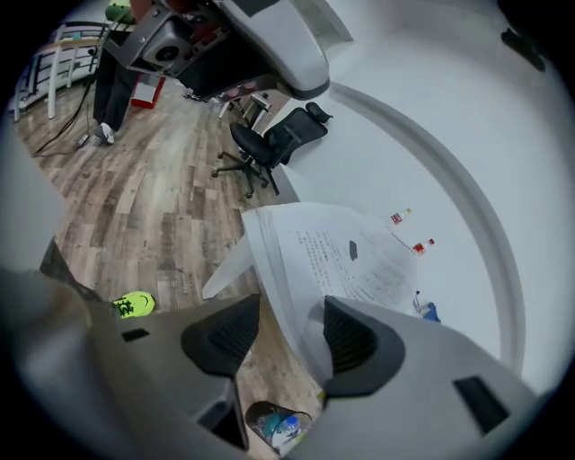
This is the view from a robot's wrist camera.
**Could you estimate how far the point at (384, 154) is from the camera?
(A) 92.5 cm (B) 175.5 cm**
A

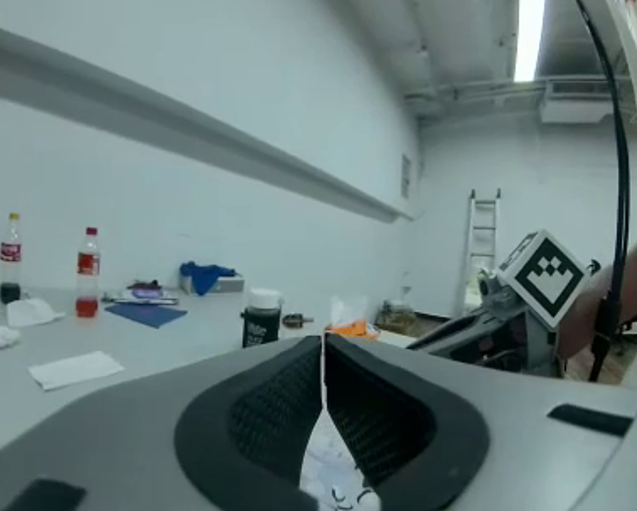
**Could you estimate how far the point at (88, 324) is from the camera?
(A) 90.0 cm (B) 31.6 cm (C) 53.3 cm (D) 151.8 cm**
C

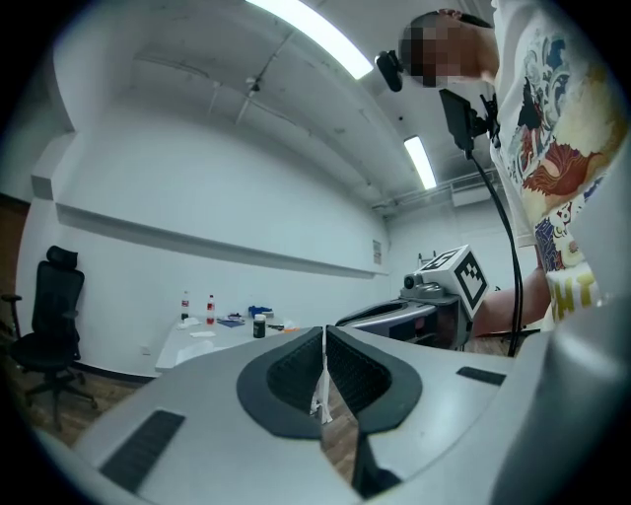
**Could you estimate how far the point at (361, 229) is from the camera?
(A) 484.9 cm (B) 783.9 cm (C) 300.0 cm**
C

